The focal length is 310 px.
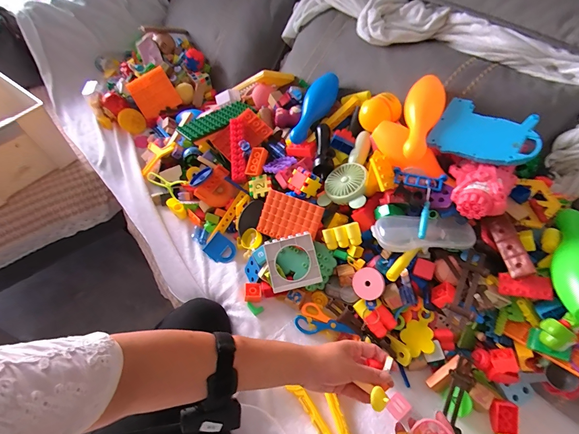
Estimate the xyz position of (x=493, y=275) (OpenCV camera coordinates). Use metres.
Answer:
(0.325, 0.093, 0.493)

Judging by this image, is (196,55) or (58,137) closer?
(58,137)

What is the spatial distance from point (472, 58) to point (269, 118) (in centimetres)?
47.0

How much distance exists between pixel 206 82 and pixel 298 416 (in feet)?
3.24

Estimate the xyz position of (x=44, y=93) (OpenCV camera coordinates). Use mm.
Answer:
(-881, -443, 1113)

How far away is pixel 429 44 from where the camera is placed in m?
0.66

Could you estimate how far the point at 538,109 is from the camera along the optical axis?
53.8cm

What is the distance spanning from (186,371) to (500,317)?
0.48 m

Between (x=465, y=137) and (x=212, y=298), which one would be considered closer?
(x=465, y=137)

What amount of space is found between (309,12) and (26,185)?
0.89 metres

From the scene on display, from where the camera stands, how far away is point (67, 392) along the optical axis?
0.24 metres

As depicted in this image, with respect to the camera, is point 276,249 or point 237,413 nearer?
point 237,413

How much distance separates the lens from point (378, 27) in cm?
67.6

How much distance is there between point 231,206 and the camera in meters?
0.71

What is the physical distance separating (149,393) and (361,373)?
27.0cm

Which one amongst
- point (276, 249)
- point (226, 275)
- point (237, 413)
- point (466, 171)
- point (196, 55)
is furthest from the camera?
point (196, 55)

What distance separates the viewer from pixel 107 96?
0.97 metres

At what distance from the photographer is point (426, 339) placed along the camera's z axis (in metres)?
0.53

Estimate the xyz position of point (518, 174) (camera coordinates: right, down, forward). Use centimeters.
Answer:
(41.5, -7.8, 56.1)

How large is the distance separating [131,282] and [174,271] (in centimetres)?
59.3

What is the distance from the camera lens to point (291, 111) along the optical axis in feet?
2.41

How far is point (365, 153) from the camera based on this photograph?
0.64m

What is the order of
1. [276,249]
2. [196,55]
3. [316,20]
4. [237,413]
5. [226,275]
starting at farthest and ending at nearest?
[196,55]
[316,20]
[226,275]
[276,249]
[237,413]
